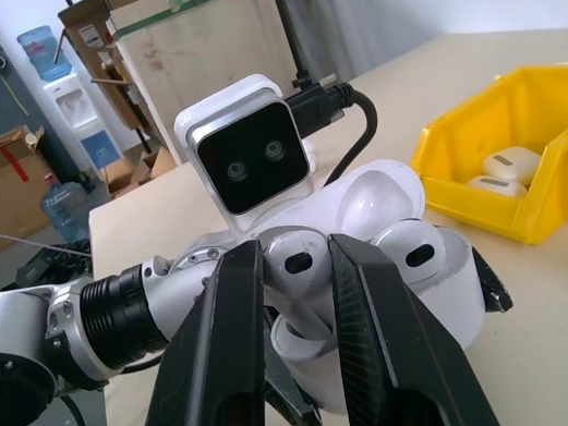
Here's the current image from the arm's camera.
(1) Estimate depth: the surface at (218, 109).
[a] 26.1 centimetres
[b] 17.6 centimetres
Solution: b
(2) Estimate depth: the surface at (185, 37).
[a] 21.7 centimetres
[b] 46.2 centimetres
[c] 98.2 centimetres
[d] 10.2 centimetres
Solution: c
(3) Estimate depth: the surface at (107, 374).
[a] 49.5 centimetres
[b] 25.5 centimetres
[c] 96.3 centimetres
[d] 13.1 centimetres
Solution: b
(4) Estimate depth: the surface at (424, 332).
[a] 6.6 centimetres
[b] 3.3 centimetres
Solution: a
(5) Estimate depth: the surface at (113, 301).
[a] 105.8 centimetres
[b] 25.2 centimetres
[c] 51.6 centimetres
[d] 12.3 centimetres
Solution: b
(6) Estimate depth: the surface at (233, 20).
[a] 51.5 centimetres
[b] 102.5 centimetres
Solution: b
